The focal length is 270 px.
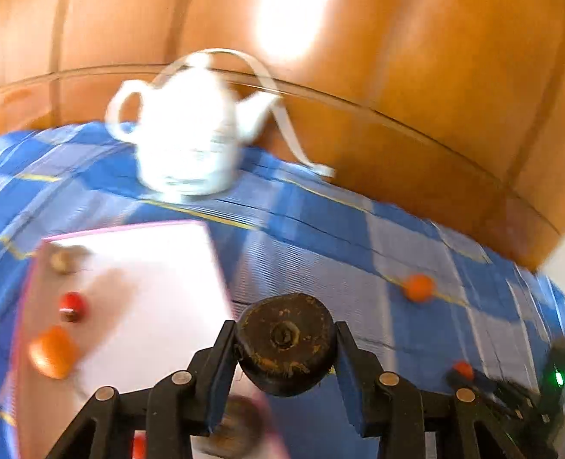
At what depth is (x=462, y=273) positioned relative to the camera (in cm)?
40.5

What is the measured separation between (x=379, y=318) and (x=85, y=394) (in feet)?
1.00

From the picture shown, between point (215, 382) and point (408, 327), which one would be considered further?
point (408, 327)

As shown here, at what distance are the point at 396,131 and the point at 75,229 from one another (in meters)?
0.55

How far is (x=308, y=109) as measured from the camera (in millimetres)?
454

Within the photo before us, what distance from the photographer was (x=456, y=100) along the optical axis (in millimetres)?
382

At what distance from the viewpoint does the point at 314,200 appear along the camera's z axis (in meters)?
0.43

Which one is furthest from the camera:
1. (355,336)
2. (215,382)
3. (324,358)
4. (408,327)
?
(408,327)

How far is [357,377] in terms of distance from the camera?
2.79 inches

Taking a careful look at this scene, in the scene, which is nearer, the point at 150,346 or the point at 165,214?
the point at 150,346

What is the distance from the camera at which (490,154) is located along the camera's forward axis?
0.42 m

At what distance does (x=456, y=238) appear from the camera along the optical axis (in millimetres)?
508

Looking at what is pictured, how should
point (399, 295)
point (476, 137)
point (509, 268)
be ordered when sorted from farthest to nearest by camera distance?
1. point (509, 268)
2. point (476, 137)
3. point (399, 295)

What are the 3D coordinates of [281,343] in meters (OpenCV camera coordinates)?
(-0.001, 0.044, 0.095)

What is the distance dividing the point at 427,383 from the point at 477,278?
307 mm

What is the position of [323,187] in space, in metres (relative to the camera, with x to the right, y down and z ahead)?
(0.076, -0.078, 0.484)

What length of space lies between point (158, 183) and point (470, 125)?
0.57 metres

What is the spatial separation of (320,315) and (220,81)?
0.33m

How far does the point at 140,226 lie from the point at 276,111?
330mm

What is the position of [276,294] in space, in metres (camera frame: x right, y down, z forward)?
(-0.006, 0.065, 0.257)

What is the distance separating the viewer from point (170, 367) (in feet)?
0.57

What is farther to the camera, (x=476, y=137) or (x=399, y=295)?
(x=476, y=137)

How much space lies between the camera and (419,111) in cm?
41.5
